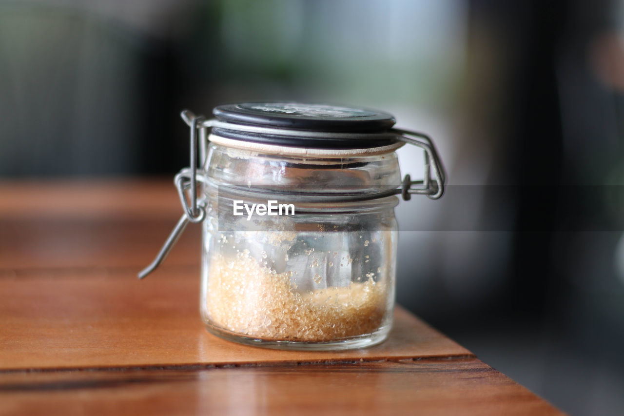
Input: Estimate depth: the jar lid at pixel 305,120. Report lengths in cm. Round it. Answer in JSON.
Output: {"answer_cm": 28}
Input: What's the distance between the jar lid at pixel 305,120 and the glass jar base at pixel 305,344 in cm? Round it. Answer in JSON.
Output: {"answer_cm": 7}
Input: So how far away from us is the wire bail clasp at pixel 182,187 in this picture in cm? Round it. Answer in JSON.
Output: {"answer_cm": 31}
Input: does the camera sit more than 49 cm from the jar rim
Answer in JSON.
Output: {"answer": false}
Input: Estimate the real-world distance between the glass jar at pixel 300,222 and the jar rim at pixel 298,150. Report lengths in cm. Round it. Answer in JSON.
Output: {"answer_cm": 2}
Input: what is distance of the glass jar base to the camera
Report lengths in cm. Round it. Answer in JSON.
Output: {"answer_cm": 29}
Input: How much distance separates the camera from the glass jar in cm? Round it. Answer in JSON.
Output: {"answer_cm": 29}
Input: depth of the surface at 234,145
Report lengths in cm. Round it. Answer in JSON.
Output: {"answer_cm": 29}
